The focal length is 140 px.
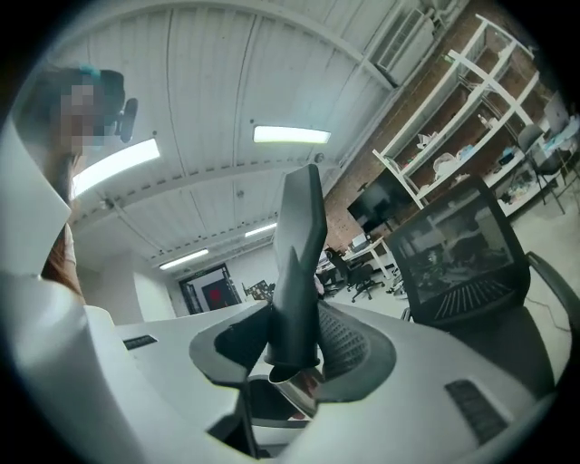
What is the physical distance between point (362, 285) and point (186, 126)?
4.009 m

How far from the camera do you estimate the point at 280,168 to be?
2.446 metres

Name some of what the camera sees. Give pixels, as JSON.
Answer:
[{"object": "dark grey tapered nozzle", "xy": [300, 258]}]

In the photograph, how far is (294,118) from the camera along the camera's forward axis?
5.877ft

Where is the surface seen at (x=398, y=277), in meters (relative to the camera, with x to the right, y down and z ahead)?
(1.803, 0.727, 1.973)

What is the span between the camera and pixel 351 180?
10.614 feet

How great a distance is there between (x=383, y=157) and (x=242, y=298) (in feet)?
19.518

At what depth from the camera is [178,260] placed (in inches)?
107.87

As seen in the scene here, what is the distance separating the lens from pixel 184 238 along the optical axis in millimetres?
2955

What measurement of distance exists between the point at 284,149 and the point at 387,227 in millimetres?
2544

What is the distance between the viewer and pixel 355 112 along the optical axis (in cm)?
207.6

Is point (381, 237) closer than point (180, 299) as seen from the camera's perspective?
Yes

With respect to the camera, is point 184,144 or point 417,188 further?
point 417,188

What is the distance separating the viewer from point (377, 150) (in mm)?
2416

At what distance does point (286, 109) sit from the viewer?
1.595 m

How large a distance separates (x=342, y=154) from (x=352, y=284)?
3.174 m

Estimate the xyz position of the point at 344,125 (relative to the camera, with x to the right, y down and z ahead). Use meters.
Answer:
(1.072, -2.290, 2.315)

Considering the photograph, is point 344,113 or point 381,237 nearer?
point 344,113
